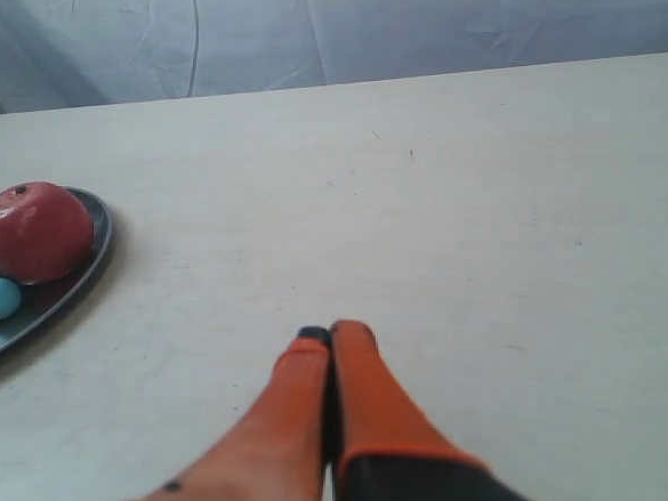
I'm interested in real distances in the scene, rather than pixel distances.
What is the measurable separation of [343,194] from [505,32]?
390 millimetres

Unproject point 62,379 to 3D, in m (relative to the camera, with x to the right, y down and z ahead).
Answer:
(-0.177, 0.083, 0.375)

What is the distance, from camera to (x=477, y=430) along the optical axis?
11.55 inches

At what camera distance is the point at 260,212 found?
48.7 cm

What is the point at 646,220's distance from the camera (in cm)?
38.9

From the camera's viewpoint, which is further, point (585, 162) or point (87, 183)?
point (87, 183)

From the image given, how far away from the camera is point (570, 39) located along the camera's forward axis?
0.701 metres

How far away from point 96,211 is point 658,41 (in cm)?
67.1

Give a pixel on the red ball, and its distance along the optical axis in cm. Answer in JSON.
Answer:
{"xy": [37, 229], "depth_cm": 42.4}

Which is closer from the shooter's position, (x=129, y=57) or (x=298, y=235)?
(x=298, y=235)

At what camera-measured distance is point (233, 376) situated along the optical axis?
13.78 inches

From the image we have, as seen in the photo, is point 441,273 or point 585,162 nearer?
point 441,273

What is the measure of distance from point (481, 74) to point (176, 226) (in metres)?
0.372

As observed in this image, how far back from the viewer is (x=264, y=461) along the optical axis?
0.070m

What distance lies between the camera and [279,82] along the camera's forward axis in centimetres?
84.7

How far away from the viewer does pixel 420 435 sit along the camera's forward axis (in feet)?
0.255

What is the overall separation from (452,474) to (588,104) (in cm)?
53.7

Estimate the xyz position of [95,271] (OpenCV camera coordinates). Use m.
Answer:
(-0.193, 0.016, 0.461)
